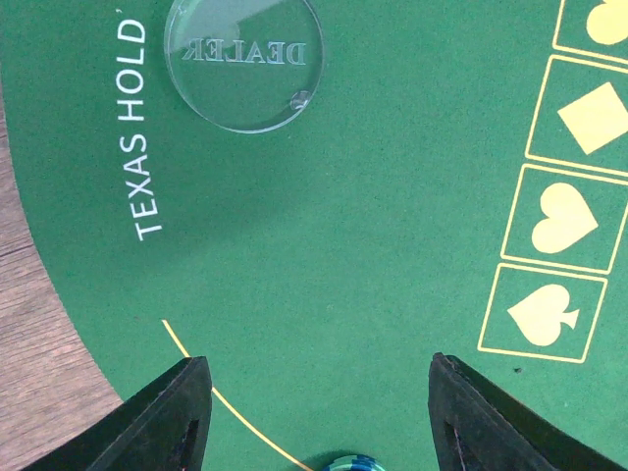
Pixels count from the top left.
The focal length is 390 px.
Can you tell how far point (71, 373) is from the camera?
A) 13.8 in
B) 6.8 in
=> B)
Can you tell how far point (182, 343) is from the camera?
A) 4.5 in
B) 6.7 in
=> B)
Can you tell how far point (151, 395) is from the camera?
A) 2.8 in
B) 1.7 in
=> A)
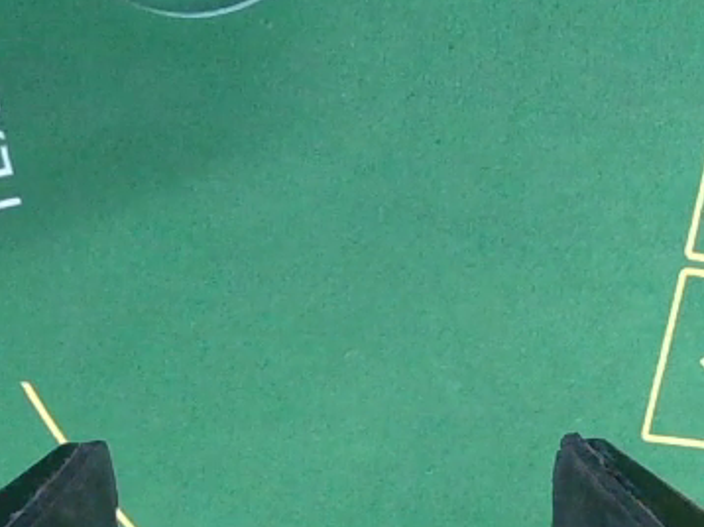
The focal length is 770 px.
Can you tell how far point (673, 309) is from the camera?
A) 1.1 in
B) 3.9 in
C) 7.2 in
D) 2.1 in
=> C)
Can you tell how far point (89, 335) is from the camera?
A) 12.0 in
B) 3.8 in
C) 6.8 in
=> C)
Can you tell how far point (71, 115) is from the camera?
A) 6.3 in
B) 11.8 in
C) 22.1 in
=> A)
